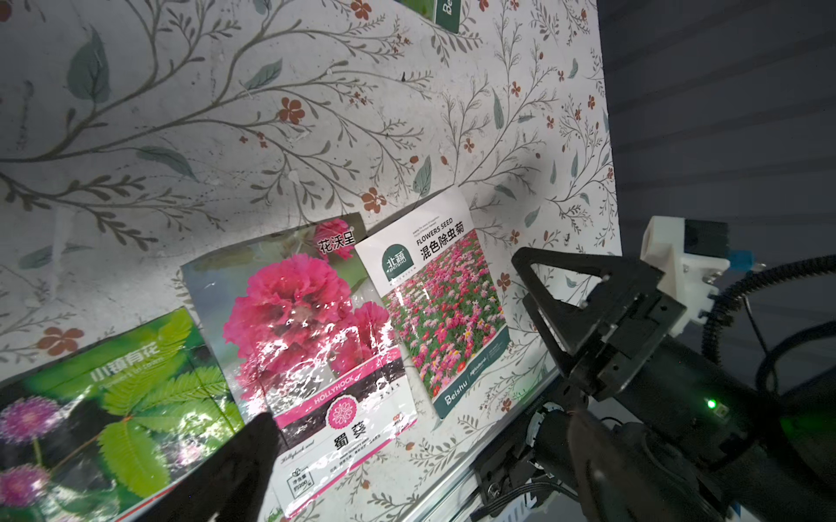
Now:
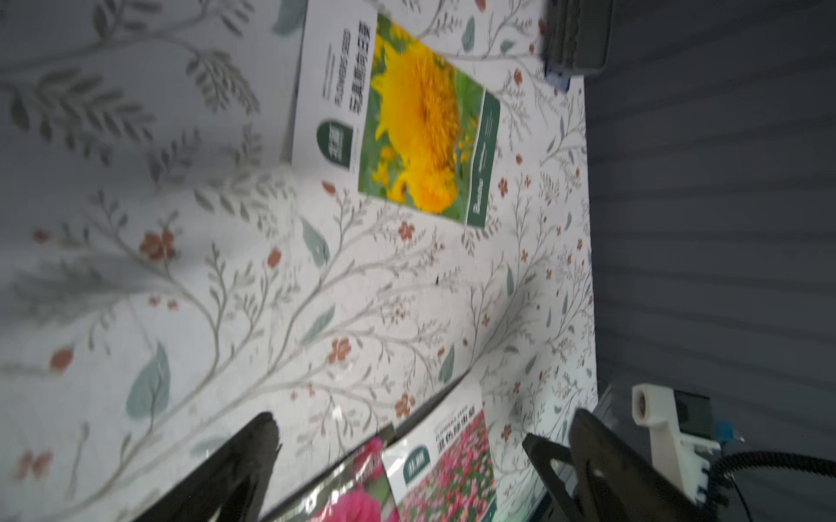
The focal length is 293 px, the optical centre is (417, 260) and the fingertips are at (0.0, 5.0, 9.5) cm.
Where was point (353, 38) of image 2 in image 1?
out of view
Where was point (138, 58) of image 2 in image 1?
out of view
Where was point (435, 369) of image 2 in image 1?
[408, 175]
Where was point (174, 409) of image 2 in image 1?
[116, 103]
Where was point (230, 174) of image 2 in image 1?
out of view
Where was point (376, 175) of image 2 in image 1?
out of view
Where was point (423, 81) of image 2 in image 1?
out of view
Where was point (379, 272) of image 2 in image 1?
[332, 43]
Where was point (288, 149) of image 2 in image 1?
out of view
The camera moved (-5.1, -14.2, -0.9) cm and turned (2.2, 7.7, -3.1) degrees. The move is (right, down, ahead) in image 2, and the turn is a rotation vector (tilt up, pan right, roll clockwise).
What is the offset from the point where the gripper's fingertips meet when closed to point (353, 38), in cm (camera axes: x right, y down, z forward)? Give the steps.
Match in image 1: out of view, so can't triangulate
Depth by eye ≈ 17.9 cm
Right of the camera ≈ -4.0 cm
Down from the camera ≈ -12.7 cm
Offset = (right, down, depth) - fingertips = (-4.0, -12.7, 17.9) - (0.0, 5.0, 9.5) = (-4.0, -17.7, 8.4) cm
Between the fingers? no
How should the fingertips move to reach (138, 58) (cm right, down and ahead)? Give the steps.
Match in image 1: out of view, so can't triangulate
Depth by eye ≈ 12.1 cm
Right of the camera ≈ -11.6 cm
Down from the camera ≈ -7.8 cm
Offset = (right, down, depth) - fingertips = (-11.6, -7.8, 12.1) - (0.0, 5.0, 9.5) = (-11.6, -12.8, 2.6) cm
Between the fingers? no
